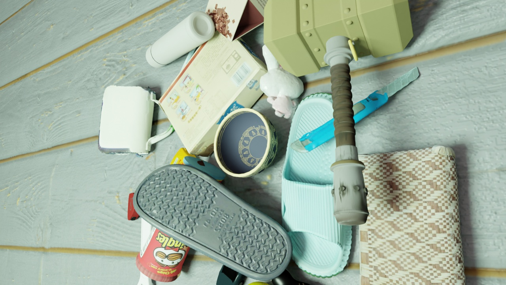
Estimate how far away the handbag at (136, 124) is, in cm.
79.3
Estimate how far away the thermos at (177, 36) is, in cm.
72.1
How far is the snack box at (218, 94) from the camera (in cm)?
68.2
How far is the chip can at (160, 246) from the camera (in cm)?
66.1
